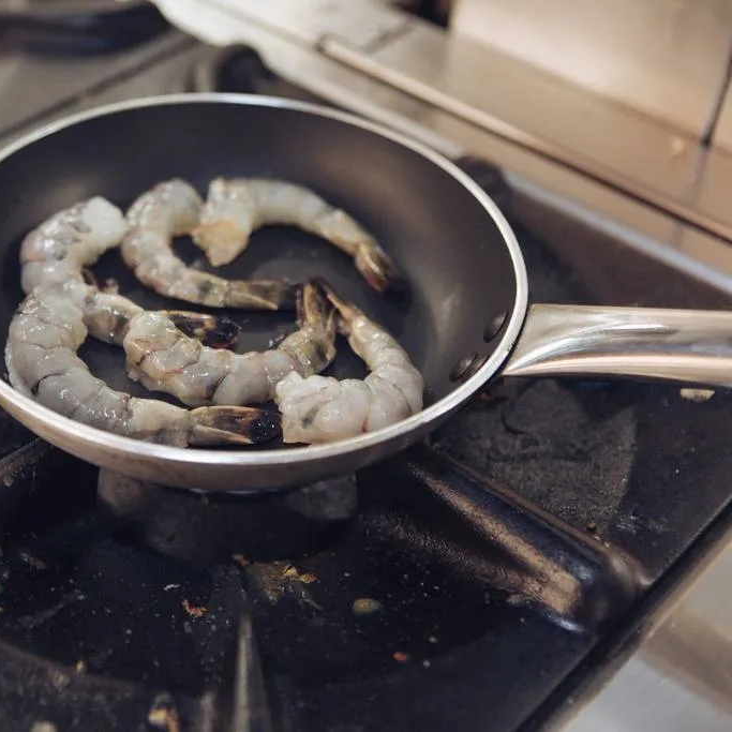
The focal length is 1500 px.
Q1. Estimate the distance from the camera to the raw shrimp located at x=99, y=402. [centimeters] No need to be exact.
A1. 51

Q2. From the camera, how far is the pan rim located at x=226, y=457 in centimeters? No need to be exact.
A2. 45

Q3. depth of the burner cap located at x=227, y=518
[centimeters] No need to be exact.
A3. 51

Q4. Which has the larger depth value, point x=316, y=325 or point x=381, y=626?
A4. point x=316, y=325

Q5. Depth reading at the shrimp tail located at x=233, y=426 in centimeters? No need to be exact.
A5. 51

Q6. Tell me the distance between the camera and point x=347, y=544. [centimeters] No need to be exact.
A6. 50

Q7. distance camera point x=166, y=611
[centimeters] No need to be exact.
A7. 48

